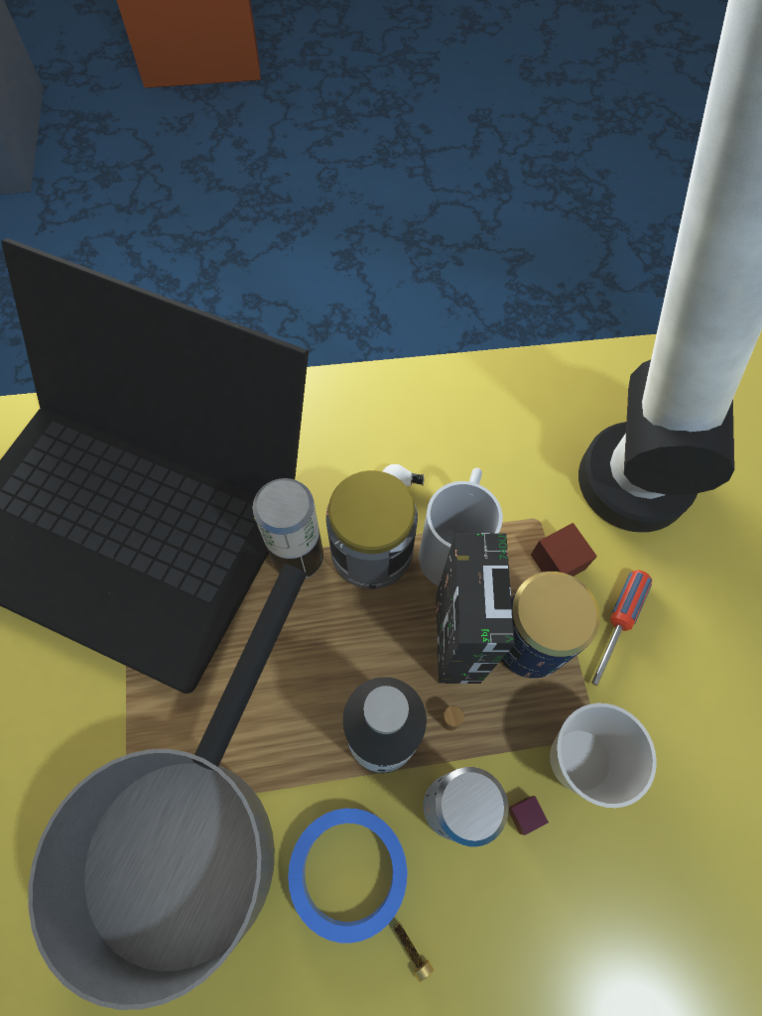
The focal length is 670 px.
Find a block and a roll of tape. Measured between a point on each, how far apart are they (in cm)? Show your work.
Block: at (527, 815), depth ~ 58.3 cm
Roll of tape: at (303, 896), depth ~ 55.5 cm
Difference in the image plane ~ 19.9 cm
Depth difference = 58.3 - 55.5 = 2.8 cm
Total distance = sqrt(difference in the image plane**2 + depth difference**2) = sqrt(19.9**2 + 2.8**2) = 20.1 cm
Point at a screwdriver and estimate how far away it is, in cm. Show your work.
Pixel: (625, 612)
Edges: (593, 685), (644, 571)
Apparent size = sqrt((644 - 593)**2 + (685 - 571)**2) = 125 px
Actual size ~ 12.6 cm
Distance from the camera = focal length * actual size / apparent size = 670 * 12.6 / 125 = 67.5 cm
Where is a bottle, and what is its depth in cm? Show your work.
Pixel: (384, 723)
Edges: (370, 679), (400, 767)
Apparent size = sqrt((400 - 370)**2 + (767 - 679)**2) = 93 px
Actual size ~ 6.8 cm
Distance from the camera = focal length * actual size / apparent size = 670 * 6.8 / 93 = 49.0 cm
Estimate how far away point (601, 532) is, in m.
0.717
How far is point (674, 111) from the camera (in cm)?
197.2
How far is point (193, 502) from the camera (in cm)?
71.0
